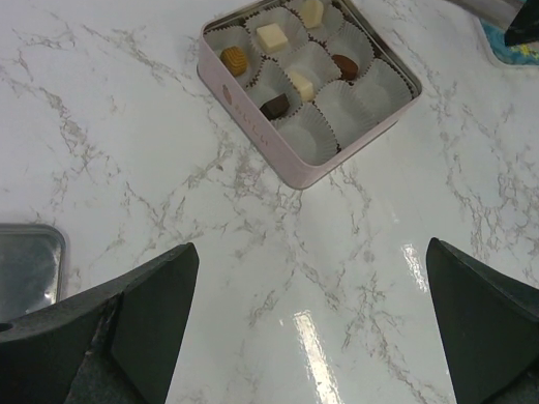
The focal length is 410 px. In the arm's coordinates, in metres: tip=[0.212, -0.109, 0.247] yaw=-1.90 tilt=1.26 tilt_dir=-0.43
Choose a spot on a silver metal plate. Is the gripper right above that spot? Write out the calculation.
Silver metal plate: at (20, 256)
Spot straight below the gripper: (235, 314)
Error right in the image ≈ -0.176 m
Error up in the image ≈ 0.040 m
Image right, in the arm's axes = (cos(yaw), sin(yaw)) = (cos(-1.90), sin(-1.90)) = (-0.323, -0.946)
Image up, in the arm's axes = (-sin(yaw), cos(yaw)) = (0.946, -0.323)
Move = error right · image right + error up · image up = -0.176 · (-0.323, -0.946) + 0.040 · (0.946, -0.323) = (0.095, 0.154) m
Target = tip + move = (0.212, -0.109) + (0.095, 0.154) = (0.307, 0.045) m
Distance to move = √(0.095² + 0.154²) = 0.181 m
Lined up (within 0.02 m)? 0.181 ≥ 0.02, so no
